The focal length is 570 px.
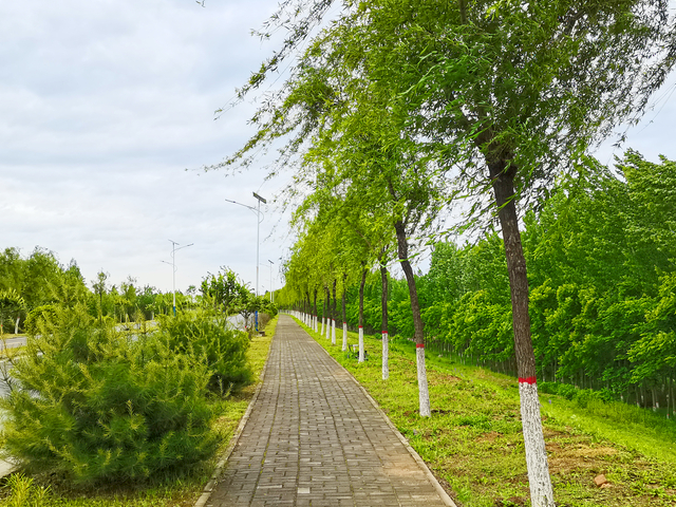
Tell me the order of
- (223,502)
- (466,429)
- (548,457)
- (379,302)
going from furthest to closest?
1. (379,302)
2. (466,429)
3. (548,457)
4. (223,502)

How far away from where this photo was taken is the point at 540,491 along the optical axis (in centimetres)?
567

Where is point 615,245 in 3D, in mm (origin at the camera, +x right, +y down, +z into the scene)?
(7990, -230, 15985)

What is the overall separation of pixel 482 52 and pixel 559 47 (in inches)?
36.3

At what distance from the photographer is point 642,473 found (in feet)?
23.2

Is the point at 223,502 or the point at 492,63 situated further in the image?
the point at 223,502

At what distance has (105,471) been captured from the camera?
6666 millimetres

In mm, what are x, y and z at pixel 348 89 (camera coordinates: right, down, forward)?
(206, -3025, 10531)

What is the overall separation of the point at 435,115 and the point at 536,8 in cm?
143

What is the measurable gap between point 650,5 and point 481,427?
7.27 m

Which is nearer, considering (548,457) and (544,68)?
(544,68)

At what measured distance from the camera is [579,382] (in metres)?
18.7

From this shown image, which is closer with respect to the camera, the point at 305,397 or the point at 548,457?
the point at 548,457

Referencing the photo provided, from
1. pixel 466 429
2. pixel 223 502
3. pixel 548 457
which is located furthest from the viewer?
pixel 466 429

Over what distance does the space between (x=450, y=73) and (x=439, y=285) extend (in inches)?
1075

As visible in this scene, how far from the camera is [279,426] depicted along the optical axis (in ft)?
35.9

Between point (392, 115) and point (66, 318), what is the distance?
15.6 feet

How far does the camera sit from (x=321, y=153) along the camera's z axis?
11.3 metres

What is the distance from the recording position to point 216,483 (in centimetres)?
737

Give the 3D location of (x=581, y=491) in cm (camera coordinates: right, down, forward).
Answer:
(286, 279, 655)

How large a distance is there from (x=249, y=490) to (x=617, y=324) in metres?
11.7

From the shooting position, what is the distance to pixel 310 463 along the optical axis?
823 centimetres

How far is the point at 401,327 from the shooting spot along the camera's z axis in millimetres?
37270
